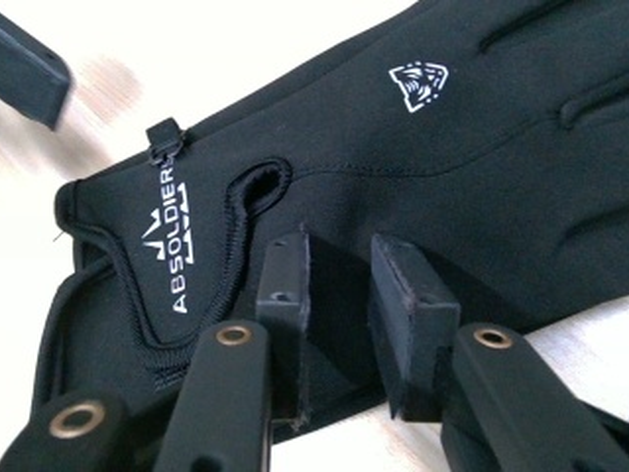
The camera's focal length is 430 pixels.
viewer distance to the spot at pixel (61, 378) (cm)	11.5
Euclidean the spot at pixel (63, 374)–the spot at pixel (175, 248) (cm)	4.9
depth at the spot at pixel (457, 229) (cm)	9.7
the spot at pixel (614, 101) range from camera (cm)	9.5
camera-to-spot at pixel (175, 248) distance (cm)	11.0
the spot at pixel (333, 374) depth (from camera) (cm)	9.6
